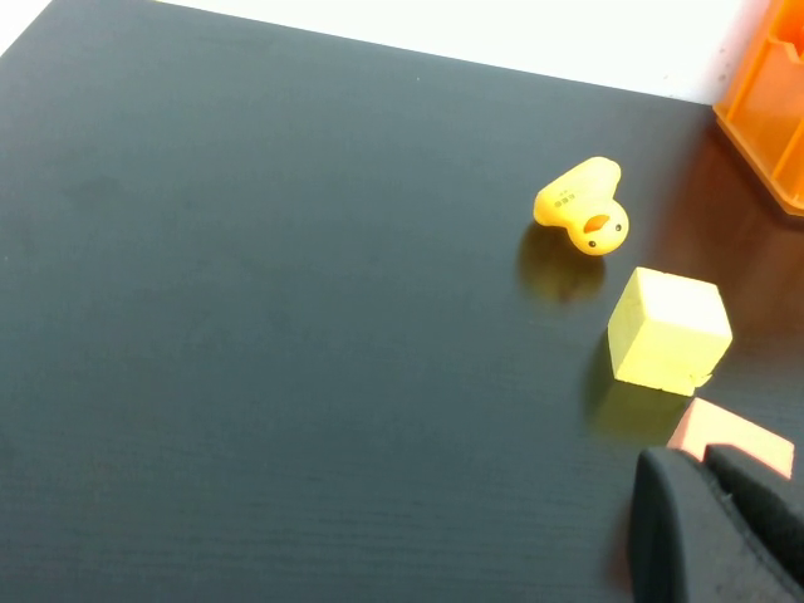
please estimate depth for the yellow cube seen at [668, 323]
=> It's about 30.6 centimeters away.
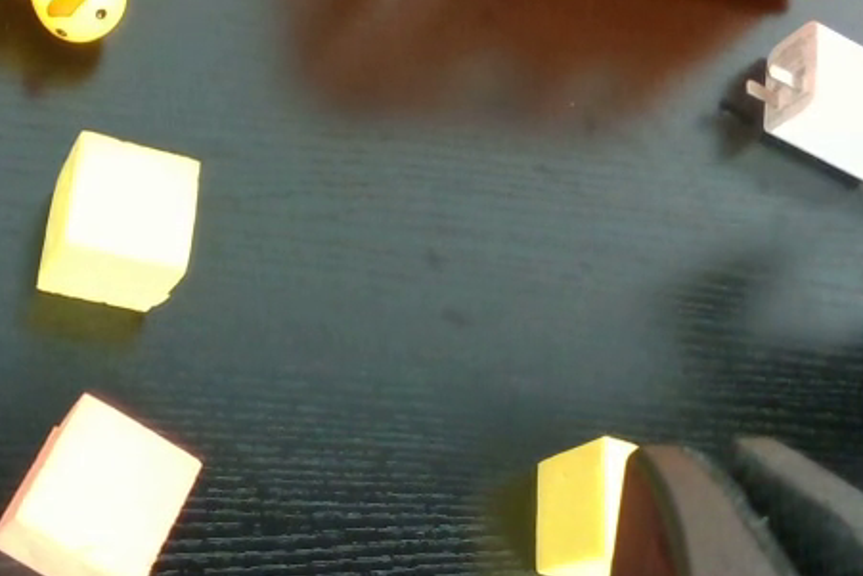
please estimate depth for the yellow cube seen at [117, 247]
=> It's about 31.8 centimeters away.
